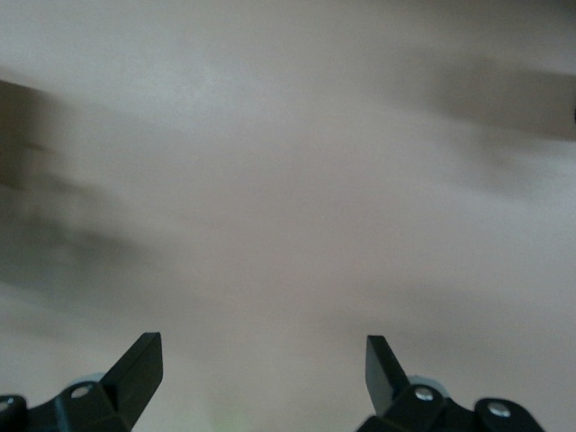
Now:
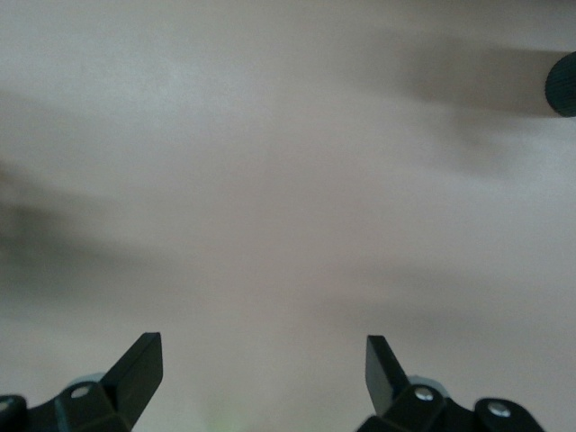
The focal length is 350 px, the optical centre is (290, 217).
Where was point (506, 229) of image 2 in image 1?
[526, 250]
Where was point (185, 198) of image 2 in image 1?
[210, 198]
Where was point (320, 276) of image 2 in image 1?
[336, 284]
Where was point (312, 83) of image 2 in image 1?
[341, 94]
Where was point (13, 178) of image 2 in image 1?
[48, 168]
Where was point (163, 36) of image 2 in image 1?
[201, 41]
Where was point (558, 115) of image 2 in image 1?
out of view
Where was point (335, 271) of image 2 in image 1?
[351, 280]
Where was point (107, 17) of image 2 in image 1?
[150, 21]
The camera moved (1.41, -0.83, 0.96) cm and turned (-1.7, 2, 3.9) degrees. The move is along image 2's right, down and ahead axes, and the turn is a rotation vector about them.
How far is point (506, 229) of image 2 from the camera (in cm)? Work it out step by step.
In image 1: (526, 250)
Lens distortion: small
With the camera's turn undone = (526, 250) rotated by (1.7, -2, -3.9) degrees = (510, 224)
Shift in y = 224 - 229 = -5 px, too small to triangulate
Depth by eye: about 57.5 cm
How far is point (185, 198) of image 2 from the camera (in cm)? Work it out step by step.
In image 1: (210, 198)
Lens distortion: small
With the camera's turn undone = (210, 198) rotated by (1.7, -2, -3.9) degrees = (195, 193)
Shift in x = 195 - 185 = 10 px
Pixels from centre = 195 - 290 = -95 px
Depth = (focal length * move right - pixels from centre * move ahead) / shift = (350 * 1.41 - (-95) * 0.96) / 10 = (493.5 - (-91.2)) / 10 = 584.7 / 10 = 58.5 cm
